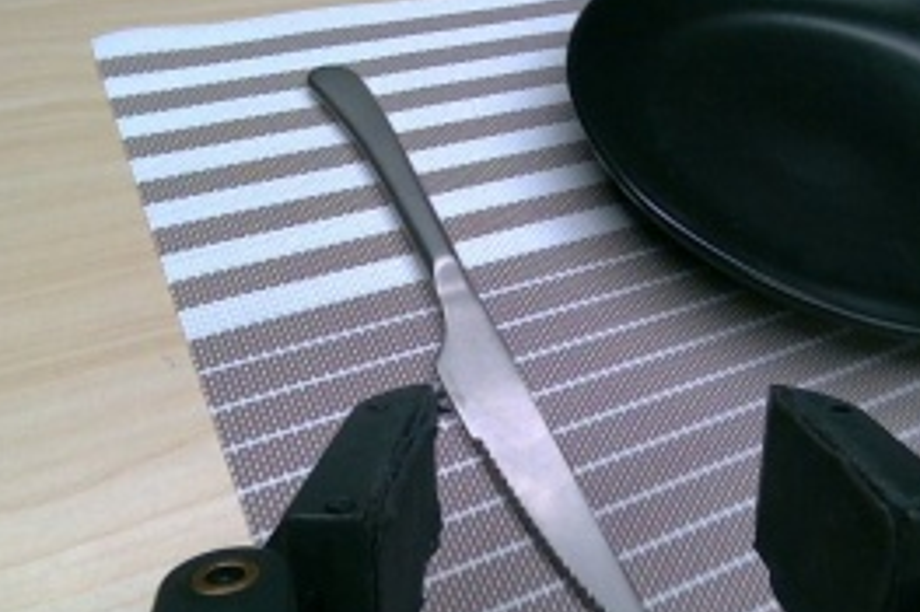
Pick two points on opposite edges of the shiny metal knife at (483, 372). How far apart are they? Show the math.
Physical size ≈ 1.9 cm
Endpoints: (449, 390), (508, 359)
Size in pixels = √((508 − 449)² + (390 − 359)²) = 67 px
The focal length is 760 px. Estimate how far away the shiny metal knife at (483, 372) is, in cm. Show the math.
Distance = focal length × physical size / size in pixels = 760 × 1.9 / 67 = 21.6 cm
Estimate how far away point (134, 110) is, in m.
0.254
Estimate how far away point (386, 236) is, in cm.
23.6
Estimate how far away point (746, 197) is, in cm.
25.6
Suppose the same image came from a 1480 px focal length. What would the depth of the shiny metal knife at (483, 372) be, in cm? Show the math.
Distance = focal length × physical size / size in pixels = 1480 × 1.9 / 67 = 42.0 cm
